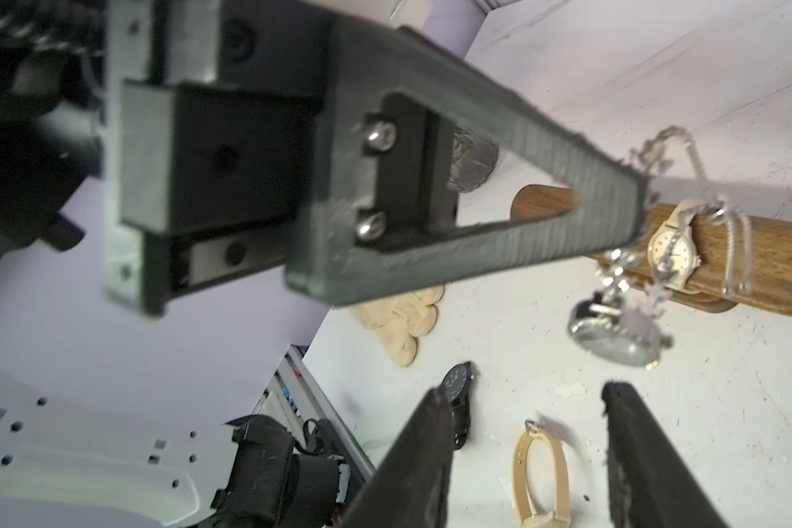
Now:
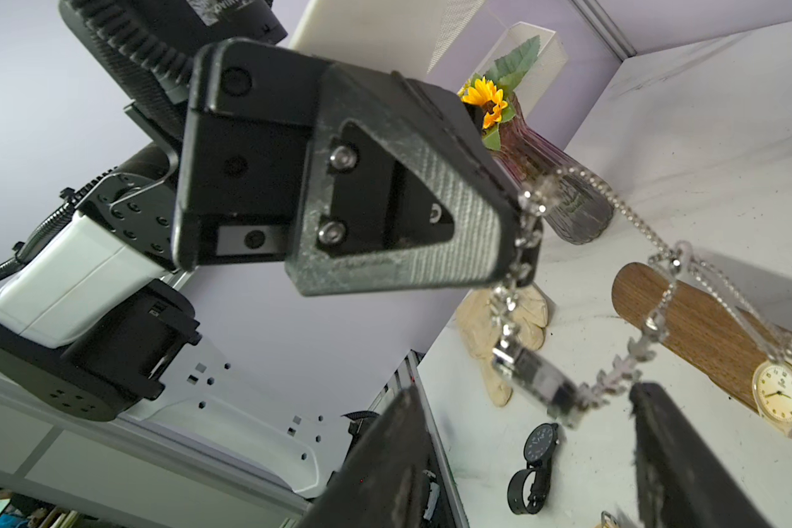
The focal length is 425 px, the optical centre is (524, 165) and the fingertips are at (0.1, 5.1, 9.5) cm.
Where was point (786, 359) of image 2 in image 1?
[672, 225]
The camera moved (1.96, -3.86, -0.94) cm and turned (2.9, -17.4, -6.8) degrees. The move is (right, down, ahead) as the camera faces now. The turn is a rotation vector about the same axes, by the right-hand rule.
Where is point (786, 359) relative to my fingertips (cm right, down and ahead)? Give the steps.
In image 1: (672, 225)
Lens distortion: small, but non-square pixels can throw off triangulation
Estimated depth ≈ 24.7 cm
Right of the camera ≈ 15.2 cm
Down from the camera ≈ 10.5 cm
From the fingertips = (right, down, depth) - fingertips = (15.2, 10.5, 24.7) - (0.1, 5.1, 9.5) = (15.1, 5.4, 15.2) cm
Between the fingers? no
